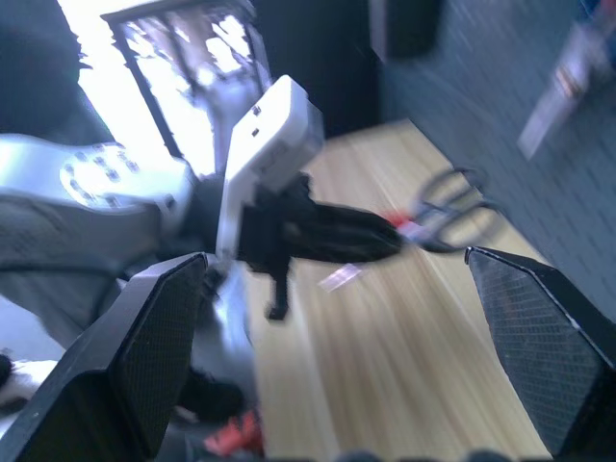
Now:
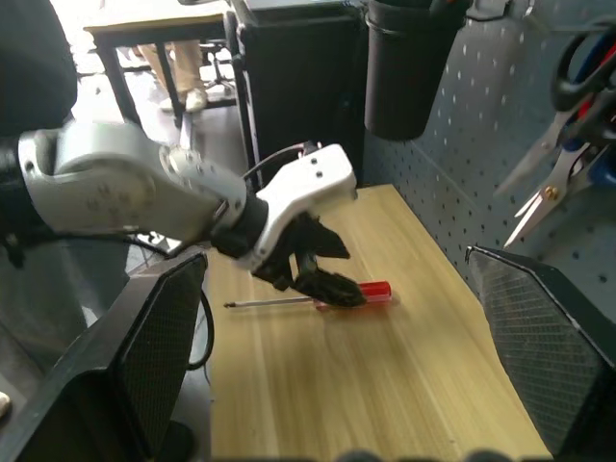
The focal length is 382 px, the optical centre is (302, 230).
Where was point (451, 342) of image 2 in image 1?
hidden
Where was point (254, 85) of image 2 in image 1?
[263, 41]
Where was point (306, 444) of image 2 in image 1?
[344, 362]
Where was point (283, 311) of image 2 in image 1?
hidden
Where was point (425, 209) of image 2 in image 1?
[448, 140]
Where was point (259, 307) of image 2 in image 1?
hidden
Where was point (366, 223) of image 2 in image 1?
[388, 162]
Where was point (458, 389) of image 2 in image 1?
hidden
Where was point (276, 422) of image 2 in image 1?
[314, 345]
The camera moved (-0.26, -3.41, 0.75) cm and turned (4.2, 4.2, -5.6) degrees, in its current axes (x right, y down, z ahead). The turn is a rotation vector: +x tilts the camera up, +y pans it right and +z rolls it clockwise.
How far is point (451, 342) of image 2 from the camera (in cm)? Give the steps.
In image 1: hidden, so can't triangulate
Depth ≈ 35.7 cm
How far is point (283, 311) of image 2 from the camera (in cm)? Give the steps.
In image 1: hidden, so can't triangulate
Depth ≈ 39.6 cm
